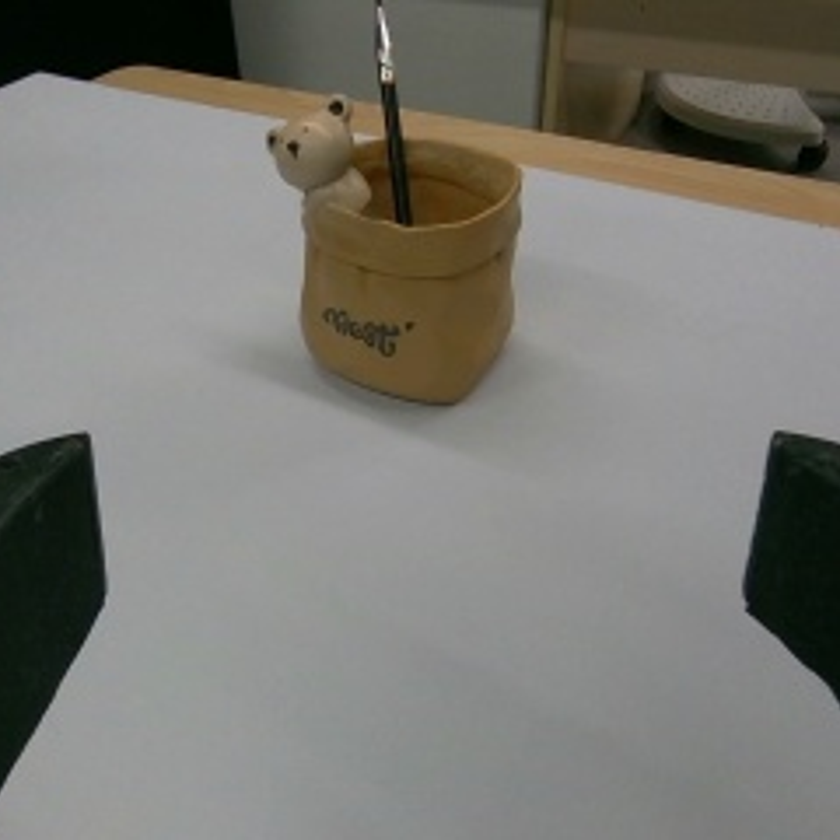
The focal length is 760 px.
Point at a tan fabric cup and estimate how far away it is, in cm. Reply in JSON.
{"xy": [411, 285], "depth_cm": 25.7}
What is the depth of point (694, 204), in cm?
39.3
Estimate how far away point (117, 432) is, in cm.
29.7
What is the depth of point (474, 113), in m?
1.56
